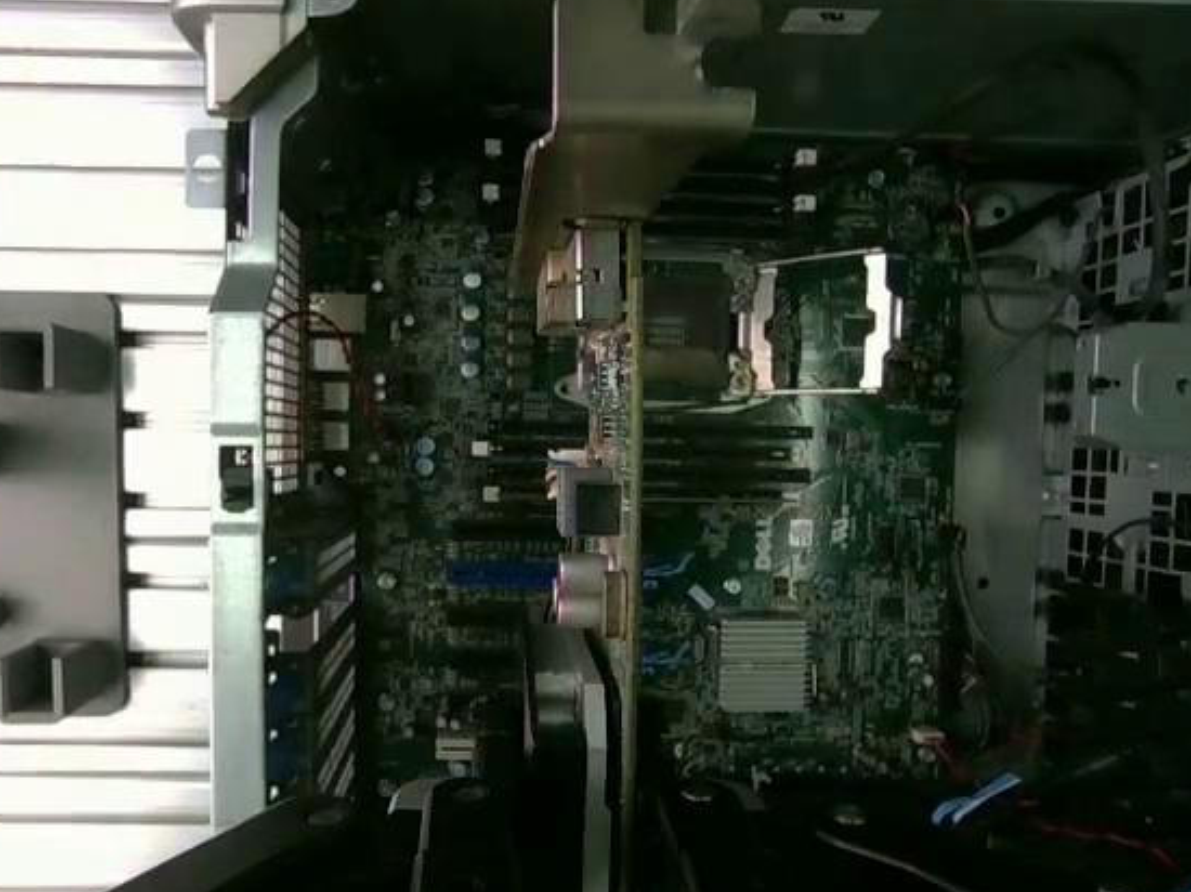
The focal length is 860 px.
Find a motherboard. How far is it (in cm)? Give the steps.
Location: (789, 436)
Edge pixels: (358, 476), (951, 457)
Size in the image = √((951 - 358)² + (476 - 457)²) = 593 px
Actual size ≈ 28.4 cm
Depth = focal length · actual size / size in the image = 860 · 28.4 / 593 = 41.2 cm
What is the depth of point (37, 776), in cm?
42.5
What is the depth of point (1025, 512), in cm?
42.3
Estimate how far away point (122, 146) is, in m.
0.411
